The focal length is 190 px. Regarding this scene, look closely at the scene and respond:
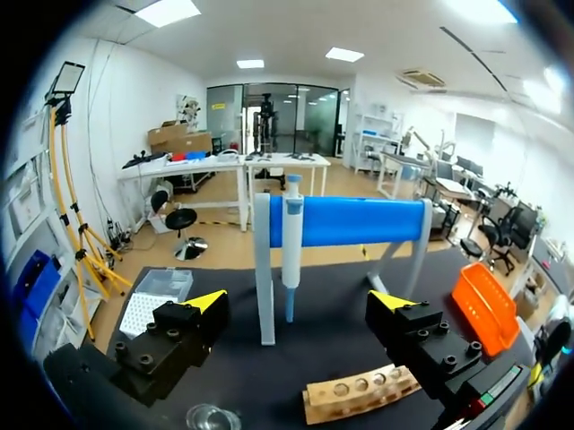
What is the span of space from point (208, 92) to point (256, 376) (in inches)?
249.81

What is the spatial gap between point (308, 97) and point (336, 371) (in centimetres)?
601.9

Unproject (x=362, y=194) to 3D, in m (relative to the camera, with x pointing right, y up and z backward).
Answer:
(1.137, 0.508, -3.116)

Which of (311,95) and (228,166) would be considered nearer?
(228,166)

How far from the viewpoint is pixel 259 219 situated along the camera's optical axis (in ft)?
0.79

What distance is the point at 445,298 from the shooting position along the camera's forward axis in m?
0.40

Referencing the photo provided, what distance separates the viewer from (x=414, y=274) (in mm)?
312

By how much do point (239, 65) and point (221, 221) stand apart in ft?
12.41

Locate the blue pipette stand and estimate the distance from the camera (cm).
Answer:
[350,222], 26.6 cm

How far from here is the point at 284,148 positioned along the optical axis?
17.862 ft

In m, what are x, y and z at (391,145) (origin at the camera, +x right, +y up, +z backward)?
(2.442, 2.033, -4.175)

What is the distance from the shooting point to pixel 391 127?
3.99 m

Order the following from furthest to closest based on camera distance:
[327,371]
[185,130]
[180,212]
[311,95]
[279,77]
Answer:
1. [311,95]
2. [279,77]
3. [185,130]
4. [180,212]
5. [327,371]

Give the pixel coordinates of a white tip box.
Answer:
[154,303]

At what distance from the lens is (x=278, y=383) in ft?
0.81

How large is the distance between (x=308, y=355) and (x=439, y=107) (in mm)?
6511

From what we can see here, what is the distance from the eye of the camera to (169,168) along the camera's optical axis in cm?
144.0

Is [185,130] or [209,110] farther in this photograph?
[209,110]

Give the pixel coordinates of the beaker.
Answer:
(214, 417)

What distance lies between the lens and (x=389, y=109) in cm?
375.9
